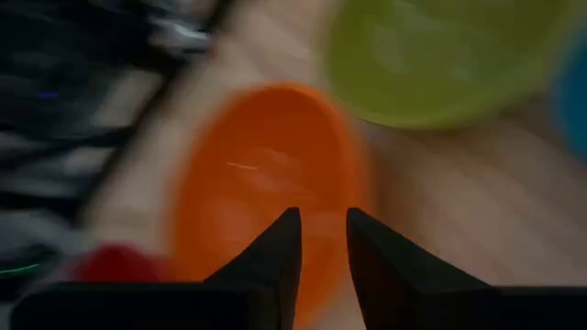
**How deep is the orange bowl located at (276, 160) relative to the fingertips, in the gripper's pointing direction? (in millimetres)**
Around 215 mm

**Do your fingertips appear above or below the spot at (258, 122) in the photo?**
Below

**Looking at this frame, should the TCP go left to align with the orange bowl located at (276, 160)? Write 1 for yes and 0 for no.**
1

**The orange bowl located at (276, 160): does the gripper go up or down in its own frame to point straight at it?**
Down

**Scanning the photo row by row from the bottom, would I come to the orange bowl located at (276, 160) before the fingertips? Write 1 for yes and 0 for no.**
0

